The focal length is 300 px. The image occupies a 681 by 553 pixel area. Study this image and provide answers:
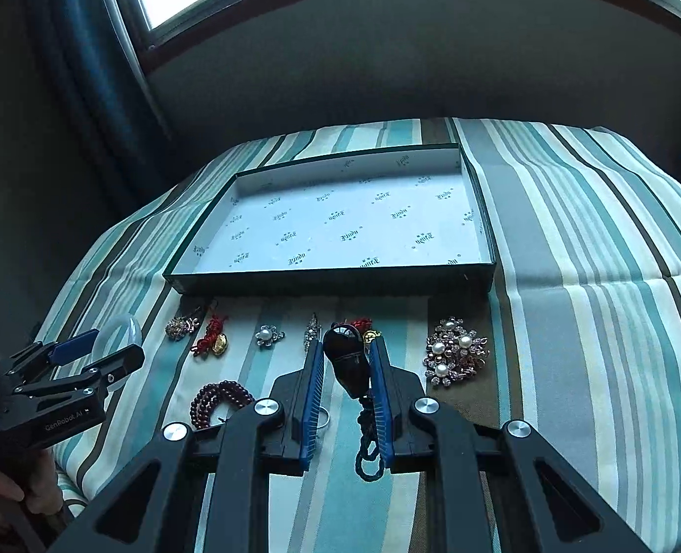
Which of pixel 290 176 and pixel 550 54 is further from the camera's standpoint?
pixel 550 54

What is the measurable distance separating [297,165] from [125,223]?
45.5 centimetres

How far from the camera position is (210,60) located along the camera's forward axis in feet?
2.24

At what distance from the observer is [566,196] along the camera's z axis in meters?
0.28

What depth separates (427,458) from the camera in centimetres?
6.4

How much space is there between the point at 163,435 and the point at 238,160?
65.3 cm

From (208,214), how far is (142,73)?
2.752 ft

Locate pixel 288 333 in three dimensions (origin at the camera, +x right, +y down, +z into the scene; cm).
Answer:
(-4.5, 4.9, 25.2)

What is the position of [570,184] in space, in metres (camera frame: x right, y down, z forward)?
(0.290, -0.116, 0.289)

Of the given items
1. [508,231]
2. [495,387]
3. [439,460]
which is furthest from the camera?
[508,231]

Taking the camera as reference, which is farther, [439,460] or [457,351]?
[457,351]

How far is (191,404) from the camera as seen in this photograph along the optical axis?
0.708 feet

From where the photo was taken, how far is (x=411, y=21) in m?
0.53

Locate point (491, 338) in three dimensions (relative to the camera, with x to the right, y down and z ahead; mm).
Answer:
(111, 46, 201)

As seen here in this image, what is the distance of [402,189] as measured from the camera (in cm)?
34.9

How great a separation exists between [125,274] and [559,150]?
2.424 ft

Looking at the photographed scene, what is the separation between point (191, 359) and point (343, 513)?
0.636 feet

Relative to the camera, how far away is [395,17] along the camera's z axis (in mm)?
532

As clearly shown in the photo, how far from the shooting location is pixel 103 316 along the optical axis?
34.1cm

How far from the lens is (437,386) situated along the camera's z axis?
0.619 feet

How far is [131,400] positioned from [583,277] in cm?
45.1

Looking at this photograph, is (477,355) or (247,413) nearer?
(247,413)

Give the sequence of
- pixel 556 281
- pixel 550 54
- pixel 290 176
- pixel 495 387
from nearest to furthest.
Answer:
pixel 495 387, pixel 556 281, pixel 290 176, pixel 550 54
